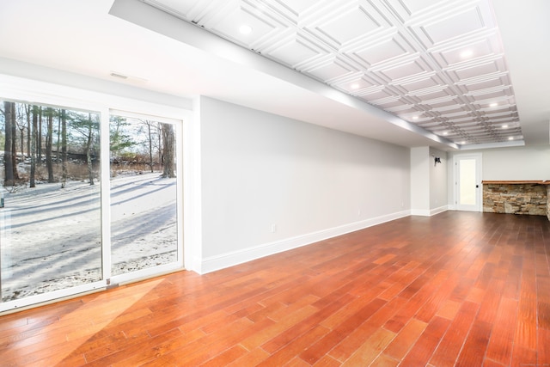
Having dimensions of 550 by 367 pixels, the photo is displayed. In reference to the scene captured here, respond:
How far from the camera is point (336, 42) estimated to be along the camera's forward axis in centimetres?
251

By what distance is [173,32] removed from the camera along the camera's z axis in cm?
206

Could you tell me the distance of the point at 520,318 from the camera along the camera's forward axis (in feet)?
7.26

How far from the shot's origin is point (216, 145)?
3549mm

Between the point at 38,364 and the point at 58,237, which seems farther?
the point at 58,237

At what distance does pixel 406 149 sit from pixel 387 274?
6356mm

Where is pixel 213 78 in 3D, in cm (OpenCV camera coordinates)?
(-66, -113, 284)

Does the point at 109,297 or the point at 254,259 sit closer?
the point at 109,297

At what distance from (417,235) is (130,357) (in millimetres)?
5396

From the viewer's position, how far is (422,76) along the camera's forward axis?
330 cm

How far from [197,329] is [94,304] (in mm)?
1223

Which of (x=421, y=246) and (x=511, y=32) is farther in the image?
(x=421, y=246)

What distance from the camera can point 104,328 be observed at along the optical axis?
2135mm

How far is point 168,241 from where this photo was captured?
351cm

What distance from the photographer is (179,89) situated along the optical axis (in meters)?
3.19

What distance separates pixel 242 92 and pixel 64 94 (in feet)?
5.99

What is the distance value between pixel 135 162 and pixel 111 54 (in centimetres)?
132

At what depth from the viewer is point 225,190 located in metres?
3.65

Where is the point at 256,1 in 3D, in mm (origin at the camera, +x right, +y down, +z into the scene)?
(-136, -1338, 1938)

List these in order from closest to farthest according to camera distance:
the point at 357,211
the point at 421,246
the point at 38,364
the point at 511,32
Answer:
the point at 38,364 → the point at 511,32 → the point at 421,246 → the point at 357,211

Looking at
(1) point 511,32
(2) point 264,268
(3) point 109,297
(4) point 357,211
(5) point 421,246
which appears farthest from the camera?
(4) point 357,211

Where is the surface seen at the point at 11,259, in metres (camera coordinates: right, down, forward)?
(-2.47, 0.71, 2.47)

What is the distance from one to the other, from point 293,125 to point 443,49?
243cm
